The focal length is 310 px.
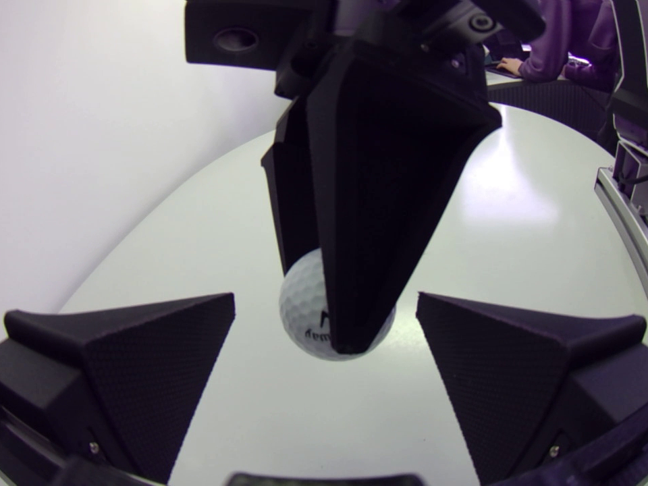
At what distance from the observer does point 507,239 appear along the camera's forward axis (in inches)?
12.36

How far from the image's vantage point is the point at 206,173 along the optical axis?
2.393 ft

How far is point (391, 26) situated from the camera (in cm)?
5.7

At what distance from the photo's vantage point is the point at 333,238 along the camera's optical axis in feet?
0.249

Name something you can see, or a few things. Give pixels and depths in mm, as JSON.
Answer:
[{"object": "ball", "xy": [305, 318], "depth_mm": 98}]

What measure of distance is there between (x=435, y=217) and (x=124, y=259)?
0.594 metres

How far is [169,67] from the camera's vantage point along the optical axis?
0.646m

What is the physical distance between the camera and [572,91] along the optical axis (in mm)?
673

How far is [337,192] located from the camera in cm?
7.2

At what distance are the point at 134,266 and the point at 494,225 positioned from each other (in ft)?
1.851

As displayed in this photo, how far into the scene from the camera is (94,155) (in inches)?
19.68

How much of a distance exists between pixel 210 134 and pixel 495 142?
0.759 metres

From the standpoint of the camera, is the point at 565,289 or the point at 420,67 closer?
the point at 420,67

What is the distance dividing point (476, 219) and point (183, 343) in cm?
36.7

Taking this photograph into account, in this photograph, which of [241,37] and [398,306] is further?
[398,306]

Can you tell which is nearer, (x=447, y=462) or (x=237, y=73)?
(x=447, y=462)

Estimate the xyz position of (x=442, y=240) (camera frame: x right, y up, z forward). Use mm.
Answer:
(140, 1, 345)

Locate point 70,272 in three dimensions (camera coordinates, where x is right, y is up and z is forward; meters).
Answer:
(-0.517, -0.072, 0.468)
